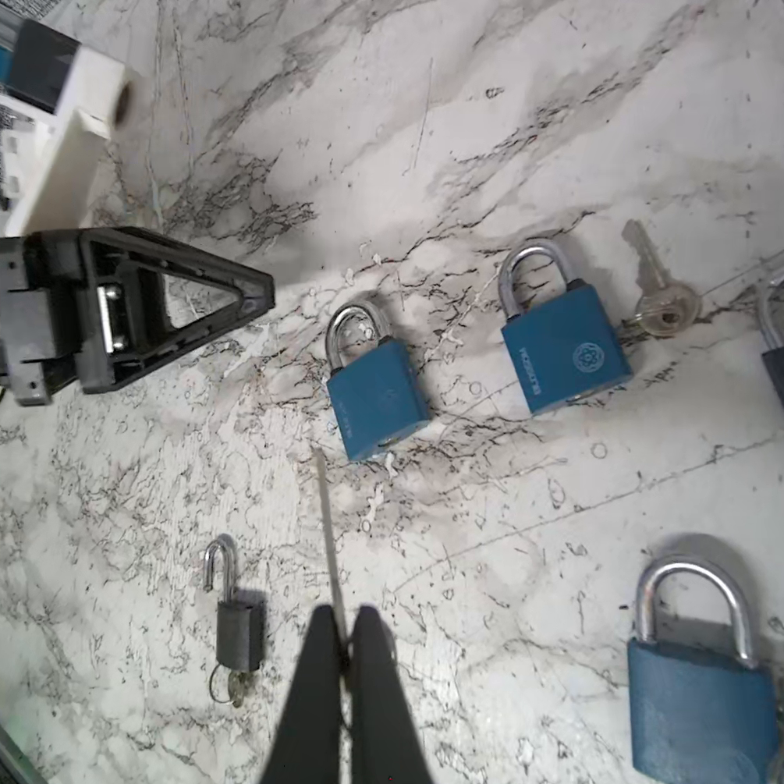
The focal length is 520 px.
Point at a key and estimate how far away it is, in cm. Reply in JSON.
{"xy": [668, 303], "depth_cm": 18.2}
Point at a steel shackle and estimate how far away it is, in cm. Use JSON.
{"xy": [674, 563], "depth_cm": 16.5}
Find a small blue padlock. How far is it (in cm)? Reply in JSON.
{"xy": [559, 335], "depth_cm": 19.2}
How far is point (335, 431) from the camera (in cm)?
27.0
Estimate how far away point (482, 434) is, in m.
0.221
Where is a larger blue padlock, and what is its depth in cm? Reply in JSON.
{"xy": [705, 736], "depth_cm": 15.1}
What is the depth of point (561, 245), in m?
0.211
